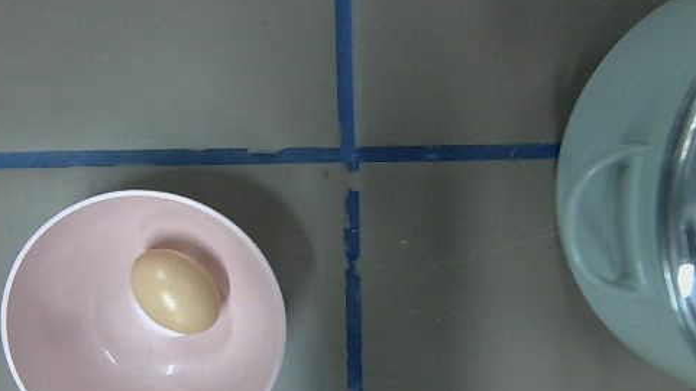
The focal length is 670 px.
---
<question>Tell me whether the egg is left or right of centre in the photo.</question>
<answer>left</answer>
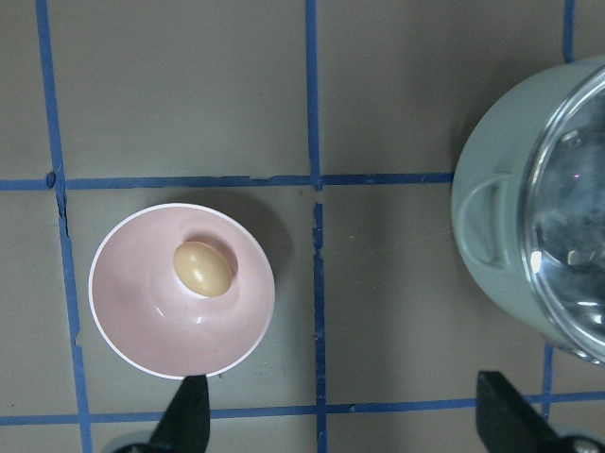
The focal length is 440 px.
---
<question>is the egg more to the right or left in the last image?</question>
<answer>left</answer>
